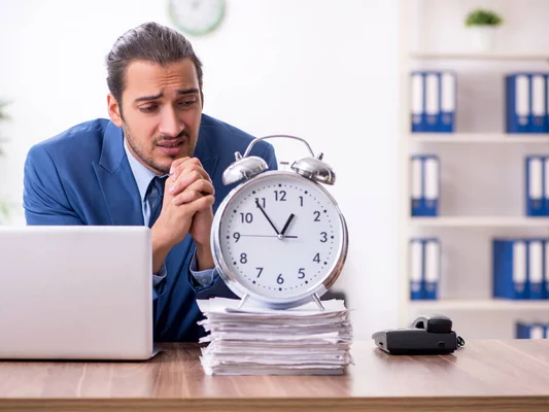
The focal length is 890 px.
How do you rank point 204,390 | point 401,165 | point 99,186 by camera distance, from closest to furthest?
point 204,390 < point 99,186 < point 401,165

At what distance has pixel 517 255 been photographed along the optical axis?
442cm

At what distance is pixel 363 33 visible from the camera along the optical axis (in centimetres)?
476

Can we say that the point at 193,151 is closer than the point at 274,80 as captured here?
Yes

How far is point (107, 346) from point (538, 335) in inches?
133

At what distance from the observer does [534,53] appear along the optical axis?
4673mm

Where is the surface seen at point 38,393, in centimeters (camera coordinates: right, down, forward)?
(-35, 28, 131)

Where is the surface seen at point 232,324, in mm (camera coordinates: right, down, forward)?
(-70, 197, 1474)

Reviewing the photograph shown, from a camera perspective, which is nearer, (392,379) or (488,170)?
(392,379)

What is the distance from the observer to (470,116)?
4.77 metres

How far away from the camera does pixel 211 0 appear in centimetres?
467

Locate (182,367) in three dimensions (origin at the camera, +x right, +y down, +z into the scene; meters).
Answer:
(-0.16, 0.28, 1.52)

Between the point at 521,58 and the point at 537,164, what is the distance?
55cm

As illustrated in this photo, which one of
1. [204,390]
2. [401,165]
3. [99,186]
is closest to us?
[204,390]

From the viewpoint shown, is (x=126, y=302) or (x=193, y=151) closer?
(x=126, y=302)

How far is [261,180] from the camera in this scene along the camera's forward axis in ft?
5.06

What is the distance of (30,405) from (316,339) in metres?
0.47

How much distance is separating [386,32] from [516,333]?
5.73 ft

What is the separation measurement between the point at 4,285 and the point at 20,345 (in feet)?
0.36

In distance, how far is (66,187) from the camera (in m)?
2.21

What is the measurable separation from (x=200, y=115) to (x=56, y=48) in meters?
2.72

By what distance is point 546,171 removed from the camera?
4.44m

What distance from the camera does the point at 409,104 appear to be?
4.40 m
